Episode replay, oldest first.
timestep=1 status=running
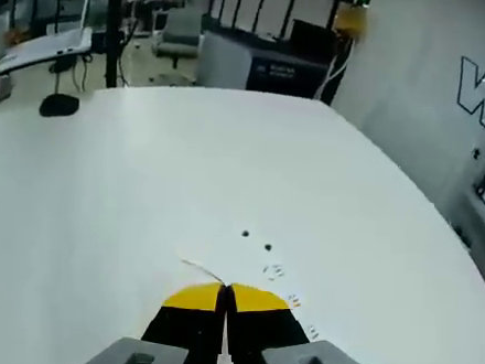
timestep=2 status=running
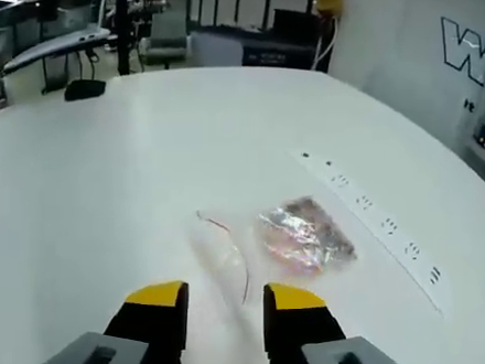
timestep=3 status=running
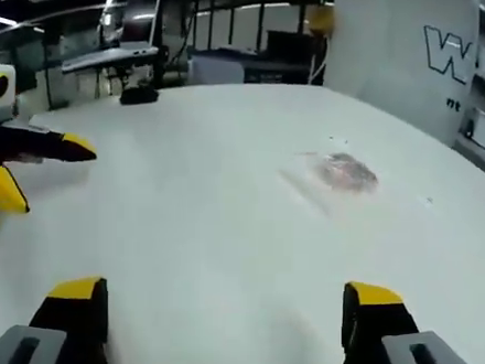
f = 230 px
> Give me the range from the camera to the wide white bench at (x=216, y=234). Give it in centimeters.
20.2
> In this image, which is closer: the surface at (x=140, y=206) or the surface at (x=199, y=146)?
surface at (x=140, y=206)
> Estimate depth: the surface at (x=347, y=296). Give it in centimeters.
9.4
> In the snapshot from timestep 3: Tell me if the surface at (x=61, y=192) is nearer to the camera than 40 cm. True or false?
true
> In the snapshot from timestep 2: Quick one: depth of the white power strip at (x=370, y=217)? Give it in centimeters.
23.7
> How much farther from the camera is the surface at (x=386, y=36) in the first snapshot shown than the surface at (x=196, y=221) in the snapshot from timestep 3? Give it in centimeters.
131.1
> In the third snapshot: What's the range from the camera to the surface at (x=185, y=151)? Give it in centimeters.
31.8
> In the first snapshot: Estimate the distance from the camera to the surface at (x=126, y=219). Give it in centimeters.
25.0
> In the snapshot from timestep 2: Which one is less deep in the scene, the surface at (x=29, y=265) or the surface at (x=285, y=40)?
surface at (x=29, y=265)
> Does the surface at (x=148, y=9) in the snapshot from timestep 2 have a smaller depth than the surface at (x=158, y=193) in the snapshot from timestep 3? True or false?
false
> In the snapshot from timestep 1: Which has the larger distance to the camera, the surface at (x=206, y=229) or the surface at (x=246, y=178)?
surface at (x=246, y=178)
